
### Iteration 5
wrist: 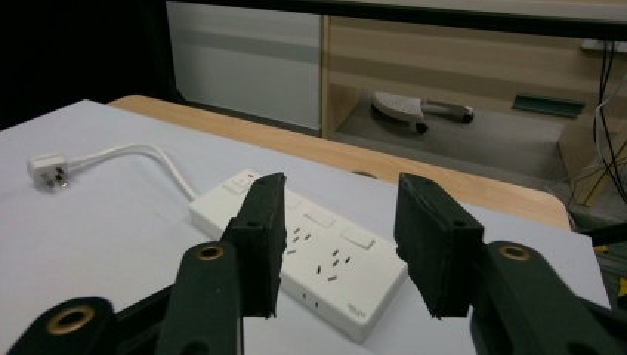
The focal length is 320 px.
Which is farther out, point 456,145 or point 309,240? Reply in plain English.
It's point 456,145.
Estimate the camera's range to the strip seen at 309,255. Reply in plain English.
27.9 cm.

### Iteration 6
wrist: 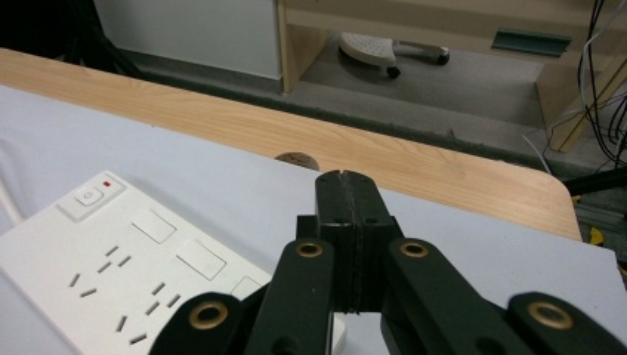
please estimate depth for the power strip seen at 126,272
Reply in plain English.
It's 18.6 cm away.
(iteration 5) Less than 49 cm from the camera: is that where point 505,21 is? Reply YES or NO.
NO.
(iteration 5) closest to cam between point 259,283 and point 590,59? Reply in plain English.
Point 259,283 is closer.

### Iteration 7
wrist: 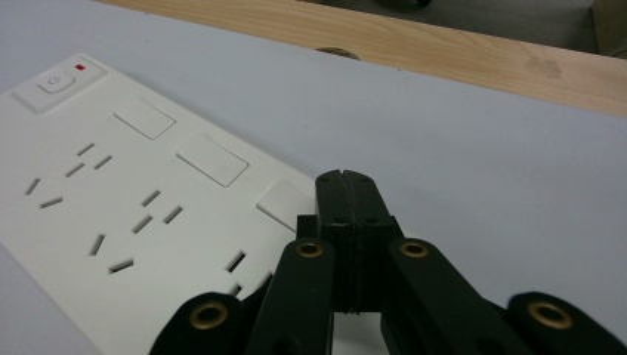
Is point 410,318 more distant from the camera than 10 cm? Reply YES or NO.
NO.
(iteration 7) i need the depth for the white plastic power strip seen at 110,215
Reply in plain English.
It's roughly 11.7 cm from the lens.
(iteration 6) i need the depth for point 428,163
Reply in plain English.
About 32.1 cm from the camera.
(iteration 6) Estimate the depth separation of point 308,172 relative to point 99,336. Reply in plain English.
Point 308,172 is 11.8 cm farther back.
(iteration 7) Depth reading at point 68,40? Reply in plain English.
It's about 23.3 cm away.
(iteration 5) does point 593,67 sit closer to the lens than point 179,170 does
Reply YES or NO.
NO.
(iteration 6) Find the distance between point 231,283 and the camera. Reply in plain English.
Roughly 18.1 cm from the viewpoint.
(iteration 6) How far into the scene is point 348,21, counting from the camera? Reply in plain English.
Roughly 122.8 cm.
